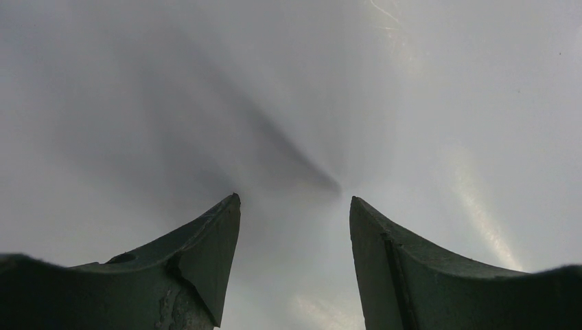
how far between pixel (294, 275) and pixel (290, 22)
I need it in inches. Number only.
5.6
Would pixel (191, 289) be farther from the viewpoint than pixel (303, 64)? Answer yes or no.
No
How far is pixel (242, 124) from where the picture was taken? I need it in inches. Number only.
5.5
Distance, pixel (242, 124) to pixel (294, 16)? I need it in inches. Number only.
2.0
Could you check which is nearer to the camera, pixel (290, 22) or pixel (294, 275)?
pixel (290, 22)
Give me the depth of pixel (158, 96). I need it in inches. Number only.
5.0
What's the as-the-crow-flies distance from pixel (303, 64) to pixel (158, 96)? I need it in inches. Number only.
2.6
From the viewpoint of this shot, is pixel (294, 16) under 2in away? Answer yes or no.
No
